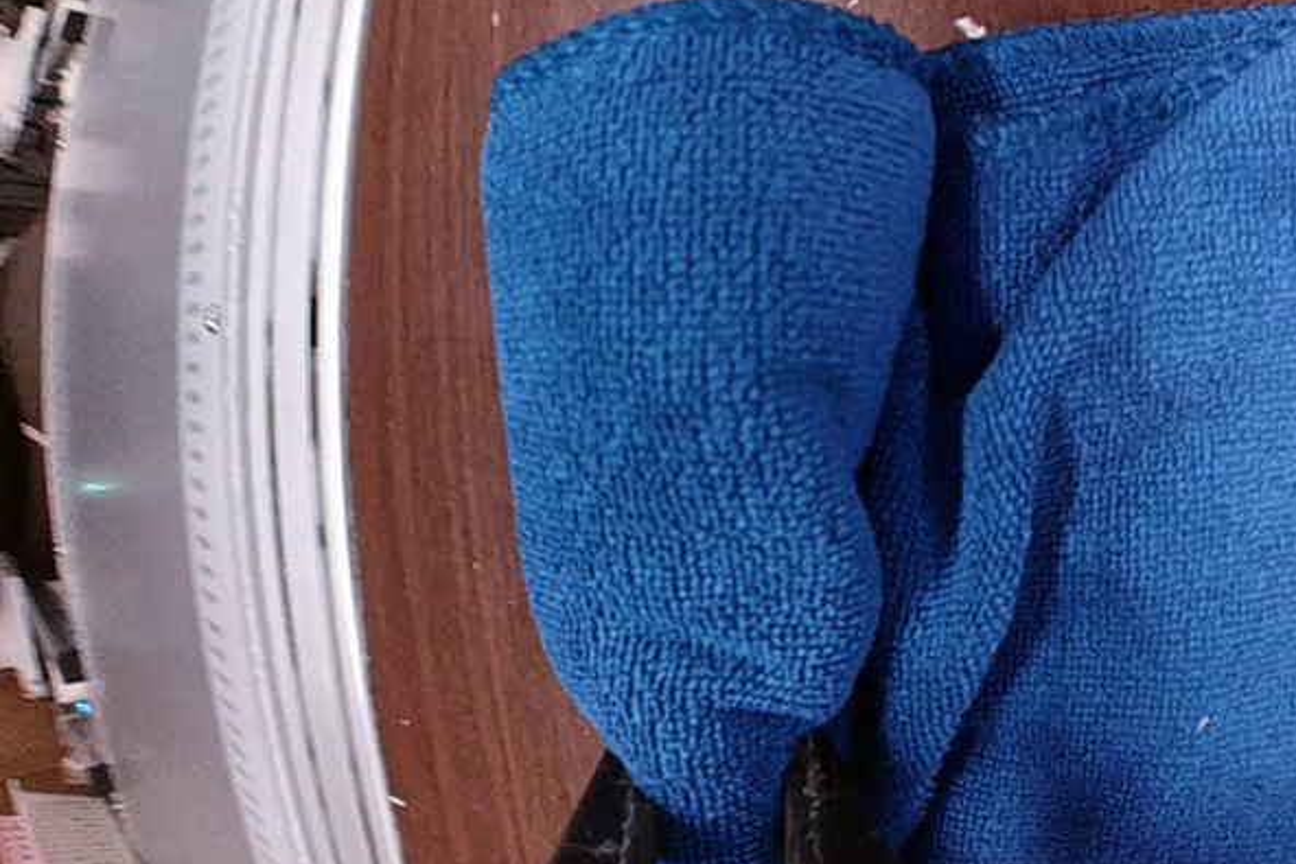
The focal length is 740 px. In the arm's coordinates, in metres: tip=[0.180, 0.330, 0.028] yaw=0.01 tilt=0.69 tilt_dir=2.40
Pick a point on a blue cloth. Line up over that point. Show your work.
Blue cloth: at (951, 386)
Going straight down, the gripper lands at: (792, 697)
Error right in the picture ≈ 0.027 m
Error up in the picture ≈ 0.050 m
Picture right, in the arm's axes = (cos(yaw), sin(yaw)) = (cos(0.01), sin(0.01)) = (1.000, 0.010)
Picture up, in the arm's axes = (-sin(yaw), cos(yaw)) = (-0.010, 1.000)
Move = error right × picture right + error up × picture up = 0.027 × (1.000, 0.010) + 0.050 × (-0.010, 1.000) = (0.026, 0.050) m
Target = tip + move = (0.180, 0.330) + (0.026, 0.050) = (0.206, 0.380) m
Length of the move = √(0.026² + 0.050²) = 0.056 m
Lined up before moving (within 0.02 m)? 0.056 ≥ 0.02, so no
